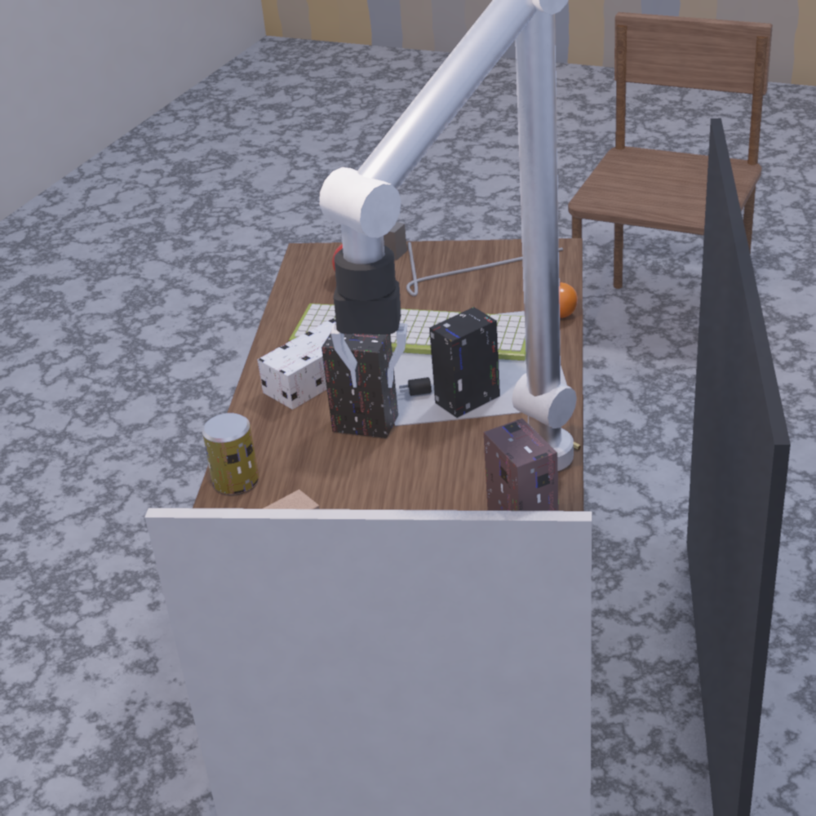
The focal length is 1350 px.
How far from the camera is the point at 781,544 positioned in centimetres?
312.6

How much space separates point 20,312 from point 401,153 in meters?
2.939

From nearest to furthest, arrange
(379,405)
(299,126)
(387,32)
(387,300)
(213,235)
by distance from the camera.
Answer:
(387,300), (379,405), (213,235), (299,126), (387,32)

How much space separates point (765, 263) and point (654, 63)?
82.4 cm

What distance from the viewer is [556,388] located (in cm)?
202.9

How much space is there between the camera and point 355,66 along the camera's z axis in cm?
582.9

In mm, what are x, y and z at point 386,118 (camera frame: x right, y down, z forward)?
(-86, -1146, 5338)

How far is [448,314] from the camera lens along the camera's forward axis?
2478 millimetres

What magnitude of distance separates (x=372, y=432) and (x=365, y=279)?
0.591m

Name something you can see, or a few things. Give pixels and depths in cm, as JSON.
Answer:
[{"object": "can", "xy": [230, 454], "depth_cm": 206.3}]

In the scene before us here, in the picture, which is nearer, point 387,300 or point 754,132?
point 387,300

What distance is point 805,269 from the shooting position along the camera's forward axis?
413.7 cm

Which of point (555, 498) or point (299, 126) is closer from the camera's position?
point (555, 498)

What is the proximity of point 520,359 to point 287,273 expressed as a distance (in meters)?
0.575

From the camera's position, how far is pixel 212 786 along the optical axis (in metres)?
2.230

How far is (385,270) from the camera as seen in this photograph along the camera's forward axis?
164.9 centimetres

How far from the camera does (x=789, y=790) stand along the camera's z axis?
8.401 feet

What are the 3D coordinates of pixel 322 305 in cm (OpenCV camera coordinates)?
(-16.0, -19.3, 253.3)
